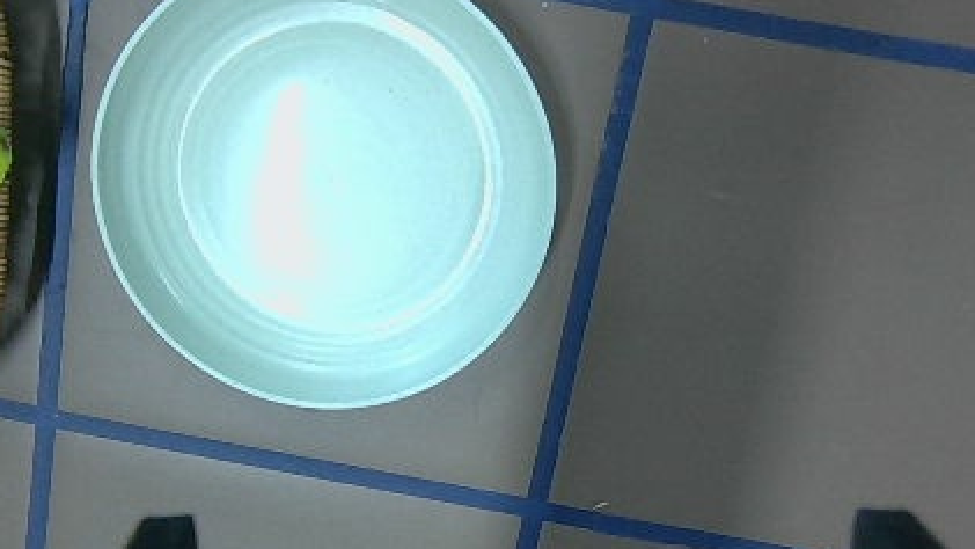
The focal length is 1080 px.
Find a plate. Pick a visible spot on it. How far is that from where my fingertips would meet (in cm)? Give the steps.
Where the fingertips would meet: pixel (522, 535), depth ~ 15.9 cm
Plate: pixel (325, 154), depth ~ 46.9 cm
Forward = object depth - fingertip depth = 46.9 - 15.9 = 31.0 cm
Right of the fingertips ~ -6.3 cm
Down from the fingertips ~ -9.0 cm
Distance = sqrt(forward**2 + right**2 + down**2) = sqrt(31.0**2 + (-6.3)**2 + (-9.0)**2) = 32.9 cm
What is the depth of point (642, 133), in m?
0.464
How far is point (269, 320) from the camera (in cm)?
48.5
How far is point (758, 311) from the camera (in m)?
0.480
